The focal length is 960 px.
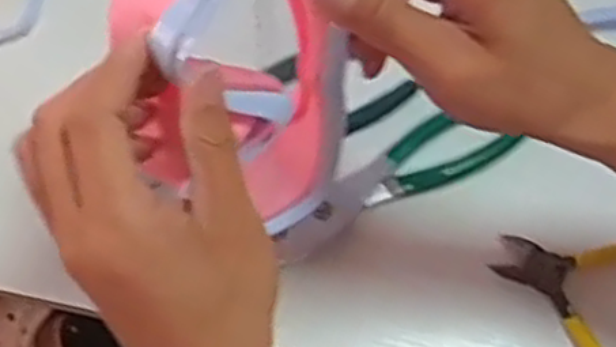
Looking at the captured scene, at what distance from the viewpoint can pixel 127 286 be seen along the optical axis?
307mm

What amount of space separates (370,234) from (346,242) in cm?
1.4

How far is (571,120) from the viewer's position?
1.169 feet

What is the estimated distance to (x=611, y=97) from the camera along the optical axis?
36.1 centimetres

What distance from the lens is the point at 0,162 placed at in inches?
20.63

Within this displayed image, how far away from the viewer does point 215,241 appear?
317mm

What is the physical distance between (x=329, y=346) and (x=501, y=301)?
97 millimetres

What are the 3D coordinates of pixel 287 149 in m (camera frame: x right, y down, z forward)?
(-0.009, -0.011, 0.426)

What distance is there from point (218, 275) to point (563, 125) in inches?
5.45

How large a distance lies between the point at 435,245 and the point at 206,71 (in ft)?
0.815

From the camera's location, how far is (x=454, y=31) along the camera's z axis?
1.113 ft

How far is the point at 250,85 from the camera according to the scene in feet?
1.187

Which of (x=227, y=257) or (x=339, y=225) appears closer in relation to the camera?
(x=227, y=257)

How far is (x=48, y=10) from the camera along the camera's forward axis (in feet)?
1.844

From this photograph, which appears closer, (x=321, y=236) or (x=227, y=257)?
(x=227, y=257)

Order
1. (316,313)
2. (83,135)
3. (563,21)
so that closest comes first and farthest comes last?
(83,135) → (563,21) → (316,313)

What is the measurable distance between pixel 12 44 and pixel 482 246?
29.0cm

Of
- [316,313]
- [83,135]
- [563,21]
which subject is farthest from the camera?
[316,313]

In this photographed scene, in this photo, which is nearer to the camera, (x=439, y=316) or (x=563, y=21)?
(x=563, y=21)

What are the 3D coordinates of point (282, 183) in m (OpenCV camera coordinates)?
(-0.011, 0.004, 0.425)

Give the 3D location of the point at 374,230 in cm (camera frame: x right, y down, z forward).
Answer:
(3.6, 3.1, 53.1)

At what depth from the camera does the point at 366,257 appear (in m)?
0.526

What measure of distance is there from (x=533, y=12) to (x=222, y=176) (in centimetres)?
12.1
